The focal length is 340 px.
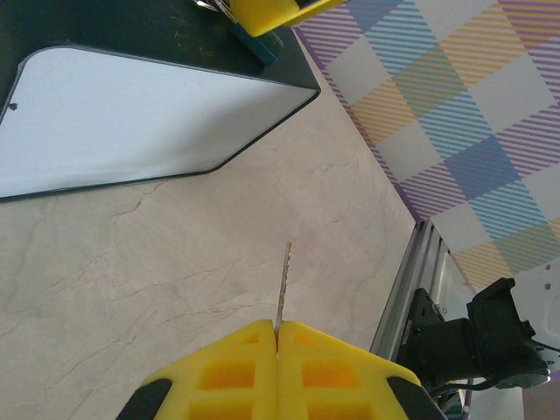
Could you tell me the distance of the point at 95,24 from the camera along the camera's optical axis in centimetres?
10.9

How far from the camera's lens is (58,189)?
0.194 m

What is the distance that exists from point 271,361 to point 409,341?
0.388 metres

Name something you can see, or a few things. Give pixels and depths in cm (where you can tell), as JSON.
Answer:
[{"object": "tin", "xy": [131, 122], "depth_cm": 15.6}, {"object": "thin key", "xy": [283, 284]}, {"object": "aluminium rail", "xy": [411, 280], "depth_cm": 49.3}]

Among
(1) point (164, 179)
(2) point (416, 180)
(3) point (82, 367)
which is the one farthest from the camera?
(2) point (416, 180)

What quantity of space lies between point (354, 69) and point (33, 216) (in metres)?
0.585

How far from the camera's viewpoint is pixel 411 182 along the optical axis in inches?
25.87

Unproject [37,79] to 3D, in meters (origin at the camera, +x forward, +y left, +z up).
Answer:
(0.108, 0.076, 0.042)

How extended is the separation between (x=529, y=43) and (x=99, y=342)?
0.653 m

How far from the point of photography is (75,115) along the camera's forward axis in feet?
0.438

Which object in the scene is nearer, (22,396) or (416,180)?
(22,396)

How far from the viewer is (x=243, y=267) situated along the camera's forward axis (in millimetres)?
279

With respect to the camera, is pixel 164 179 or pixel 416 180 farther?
pixel 416 180

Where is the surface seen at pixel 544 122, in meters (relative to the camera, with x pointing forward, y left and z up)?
(0.529, -0.420, 0.137)

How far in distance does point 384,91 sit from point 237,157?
15.98 inches

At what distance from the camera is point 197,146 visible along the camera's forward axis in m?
0.224

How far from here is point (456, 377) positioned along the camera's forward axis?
0.367 metres

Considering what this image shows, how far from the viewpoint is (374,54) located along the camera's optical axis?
1.981 ft
